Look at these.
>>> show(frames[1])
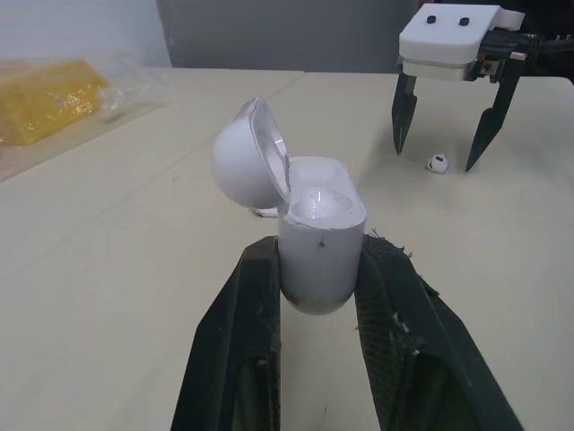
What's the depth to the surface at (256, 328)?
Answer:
63 millimetres
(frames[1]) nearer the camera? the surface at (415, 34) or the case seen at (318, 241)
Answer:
The case seen at (318, 241)
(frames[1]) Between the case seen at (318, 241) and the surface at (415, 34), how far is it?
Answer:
185 millimetres
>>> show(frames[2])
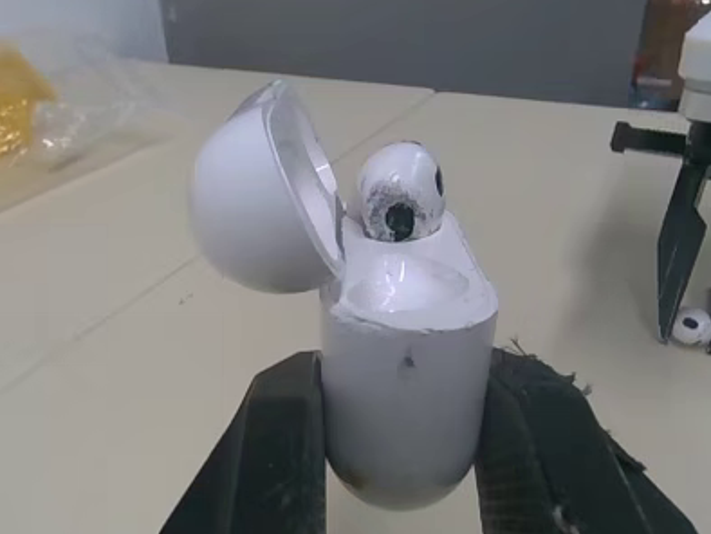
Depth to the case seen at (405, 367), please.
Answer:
75 millimetres
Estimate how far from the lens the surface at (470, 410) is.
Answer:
81 millimetres
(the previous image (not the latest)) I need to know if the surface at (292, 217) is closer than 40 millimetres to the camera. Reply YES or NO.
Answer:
NO
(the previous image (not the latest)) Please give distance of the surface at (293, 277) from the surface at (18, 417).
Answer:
160 millimetres
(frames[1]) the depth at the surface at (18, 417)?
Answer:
156 millimetres
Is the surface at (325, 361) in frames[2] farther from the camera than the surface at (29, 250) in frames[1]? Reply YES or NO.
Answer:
NO
